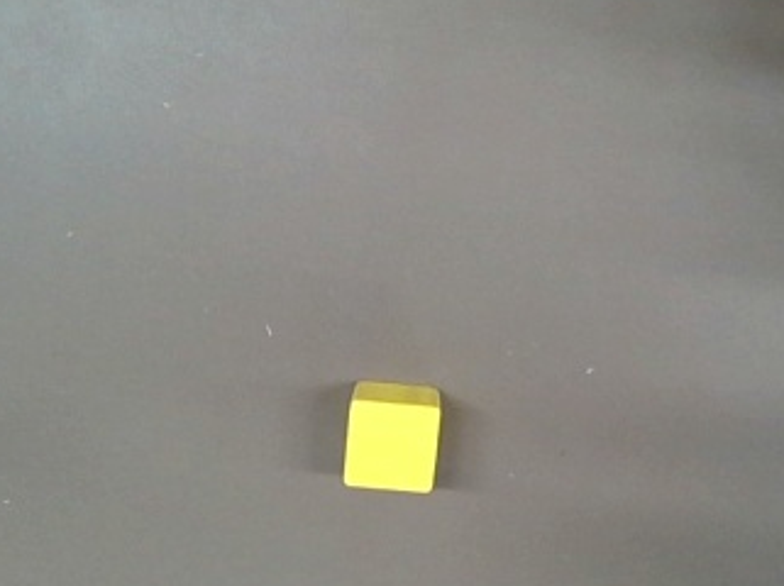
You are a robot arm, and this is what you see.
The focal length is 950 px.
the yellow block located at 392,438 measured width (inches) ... 2
